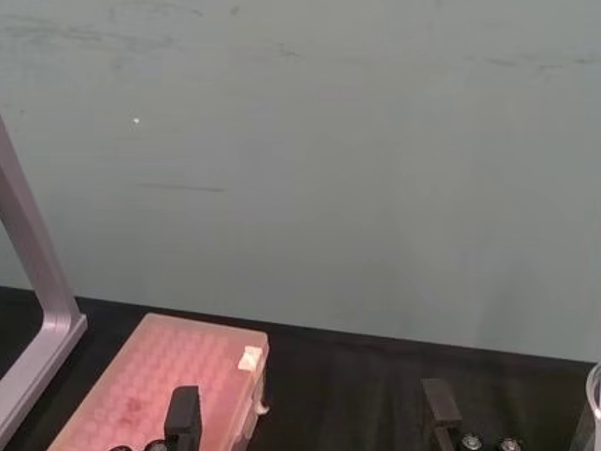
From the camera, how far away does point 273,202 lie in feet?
2.283

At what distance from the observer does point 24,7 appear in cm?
61.7

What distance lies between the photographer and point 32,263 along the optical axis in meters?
0.359

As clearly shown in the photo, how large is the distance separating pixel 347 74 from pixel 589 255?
36.8cm

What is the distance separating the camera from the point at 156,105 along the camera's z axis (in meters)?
0.655

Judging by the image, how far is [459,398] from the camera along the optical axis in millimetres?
376

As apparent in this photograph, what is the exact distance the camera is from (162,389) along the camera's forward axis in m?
0.299

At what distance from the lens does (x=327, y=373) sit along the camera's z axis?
0.390 meters

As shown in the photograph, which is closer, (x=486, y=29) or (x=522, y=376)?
(x=522, y=376)

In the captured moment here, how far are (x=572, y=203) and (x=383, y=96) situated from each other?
0.256 m

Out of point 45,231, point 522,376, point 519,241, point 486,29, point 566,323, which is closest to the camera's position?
point 45,231

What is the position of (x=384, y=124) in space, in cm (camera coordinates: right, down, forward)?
(9.6, -11.6, 62.8)

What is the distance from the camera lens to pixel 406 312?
0.753m

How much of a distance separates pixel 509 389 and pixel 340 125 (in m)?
0.353

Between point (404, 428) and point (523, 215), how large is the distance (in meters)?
0.393

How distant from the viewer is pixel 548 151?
62.0cm

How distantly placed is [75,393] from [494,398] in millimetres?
281

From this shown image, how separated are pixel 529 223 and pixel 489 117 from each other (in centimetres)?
14.5

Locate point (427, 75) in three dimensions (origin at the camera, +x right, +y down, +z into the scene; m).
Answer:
(0.138, -0.163, 0.596)

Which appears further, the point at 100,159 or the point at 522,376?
the point at 100,159

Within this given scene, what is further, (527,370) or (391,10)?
(391,10)

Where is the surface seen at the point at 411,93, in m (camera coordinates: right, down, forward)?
(0.122, -0.146, 0.607)

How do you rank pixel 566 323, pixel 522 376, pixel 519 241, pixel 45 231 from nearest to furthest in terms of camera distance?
pixel 45 231
pixel 522 376
pixel 519 241
pixel 566 323
